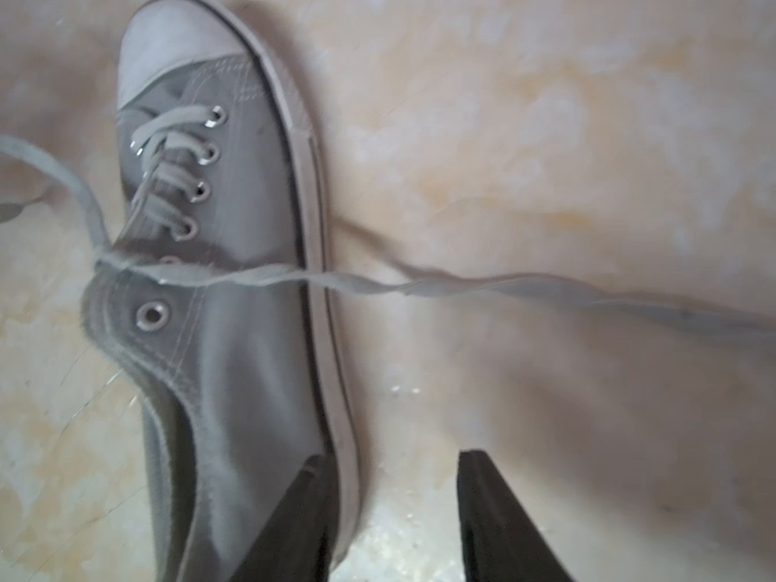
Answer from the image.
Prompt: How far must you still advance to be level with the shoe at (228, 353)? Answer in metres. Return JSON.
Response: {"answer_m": 0.046}

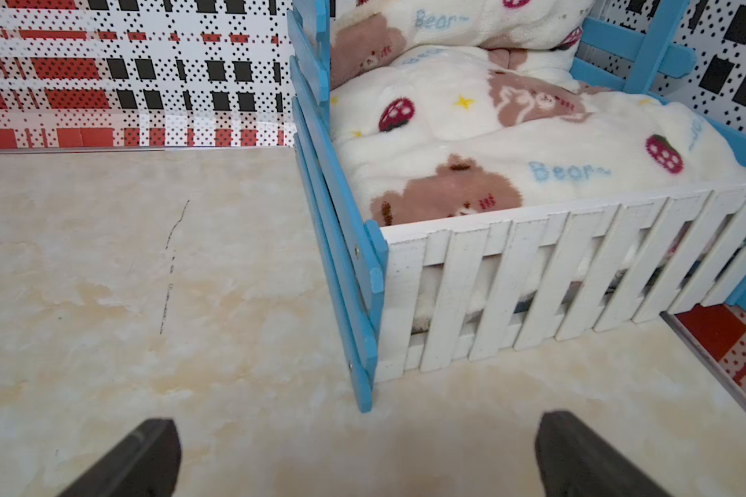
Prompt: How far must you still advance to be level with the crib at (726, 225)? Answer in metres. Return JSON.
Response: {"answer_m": 0.152}

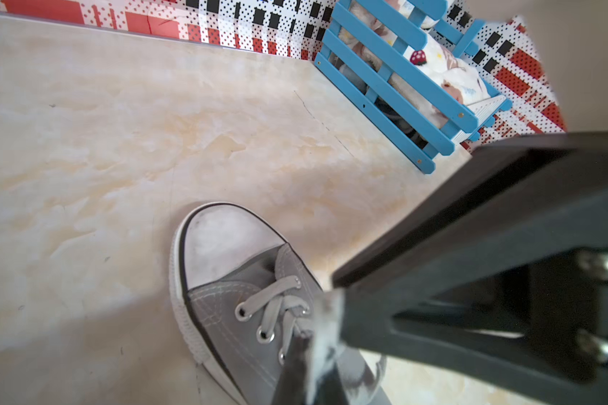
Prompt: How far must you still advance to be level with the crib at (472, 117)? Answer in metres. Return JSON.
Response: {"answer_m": 0.286}

